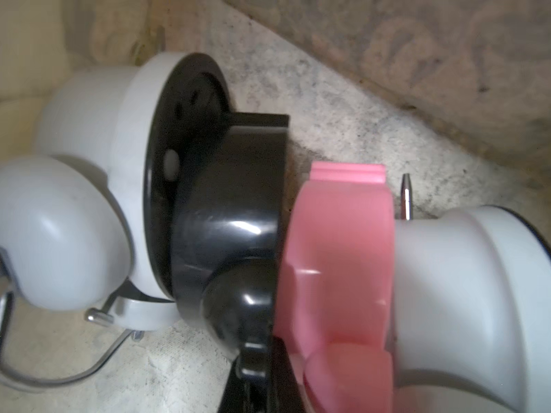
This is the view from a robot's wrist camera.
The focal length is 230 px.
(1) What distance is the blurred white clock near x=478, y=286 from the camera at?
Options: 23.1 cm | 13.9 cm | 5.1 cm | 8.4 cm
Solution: 8.4 cm
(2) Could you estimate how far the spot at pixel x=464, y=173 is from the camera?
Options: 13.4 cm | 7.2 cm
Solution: 13.4 cm
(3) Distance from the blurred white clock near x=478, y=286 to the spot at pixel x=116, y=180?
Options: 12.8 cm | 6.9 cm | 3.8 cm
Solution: 12.8 cm
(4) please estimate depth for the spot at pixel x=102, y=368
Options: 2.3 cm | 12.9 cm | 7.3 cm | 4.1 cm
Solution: 12.9 cm
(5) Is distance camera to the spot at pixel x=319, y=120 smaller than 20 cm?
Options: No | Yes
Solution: Yes
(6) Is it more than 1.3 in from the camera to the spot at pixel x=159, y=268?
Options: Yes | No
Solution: Yes
